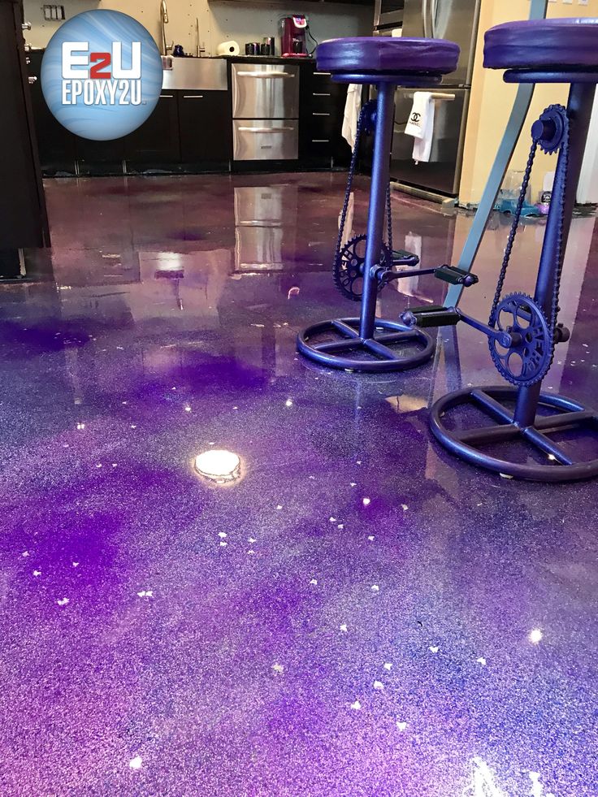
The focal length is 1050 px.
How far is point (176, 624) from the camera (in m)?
2.052
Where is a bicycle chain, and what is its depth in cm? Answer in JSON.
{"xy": [559, 249], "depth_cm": 234.4}
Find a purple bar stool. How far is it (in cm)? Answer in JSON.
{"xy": [385, 78], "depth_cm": 272.9}
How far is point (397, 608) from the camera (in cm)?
209.2
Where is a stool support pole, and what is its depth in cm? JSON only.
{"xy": [376, 202], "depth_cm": 289.3}
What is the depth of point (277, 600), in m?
2.102
